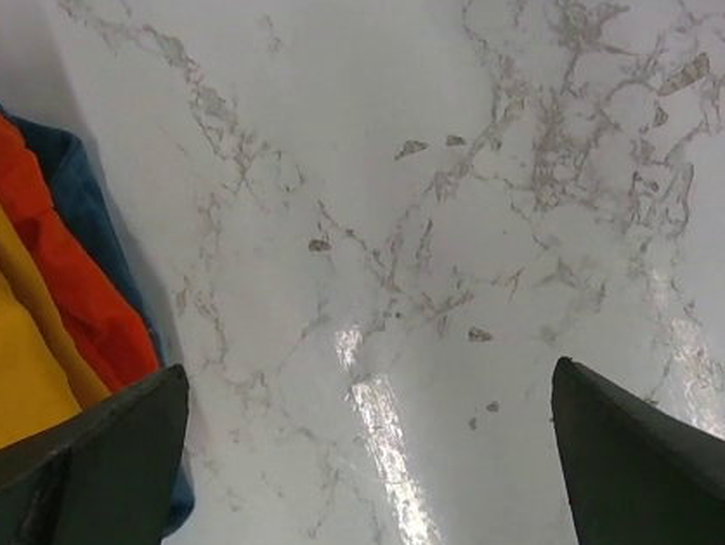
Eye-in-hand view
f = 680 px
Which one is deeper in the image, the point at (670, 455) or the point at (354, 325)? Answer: The point at (354, 325)
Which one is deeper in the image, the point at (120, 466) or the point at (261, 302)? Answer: The point at (261, 302)
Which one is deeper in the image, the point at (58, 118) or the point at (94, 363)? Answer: The point at (58, 118)
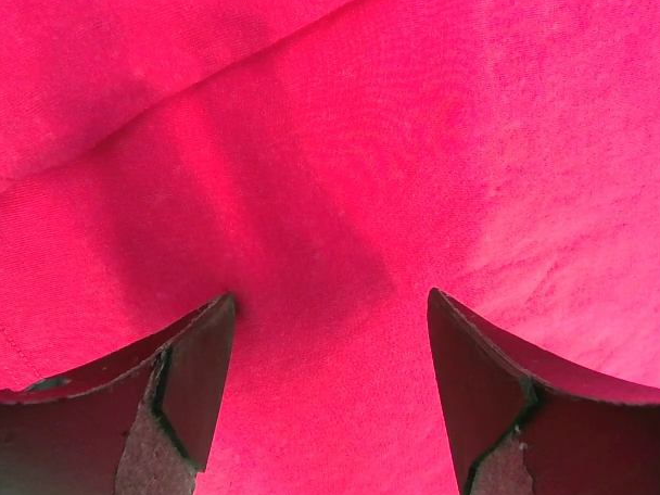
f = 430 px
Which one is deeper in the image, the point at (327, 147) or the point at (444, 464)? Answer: The point at (444, 464)
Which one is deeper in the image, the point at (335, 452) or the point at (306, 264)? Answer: The point at (335, 452)
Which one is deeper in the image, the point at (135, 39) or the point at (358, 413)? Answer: The point at (358, 413)
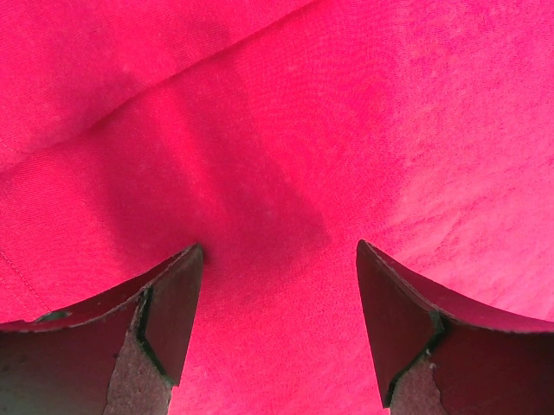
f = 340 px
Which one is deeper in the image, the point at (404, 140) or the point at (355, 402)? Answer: The point at (355, 402)
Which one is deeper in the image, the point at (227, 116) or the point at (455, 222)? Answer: The point at (455, 222)
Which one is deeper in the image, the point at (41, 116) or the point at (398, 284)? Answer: The point at (41, 116)
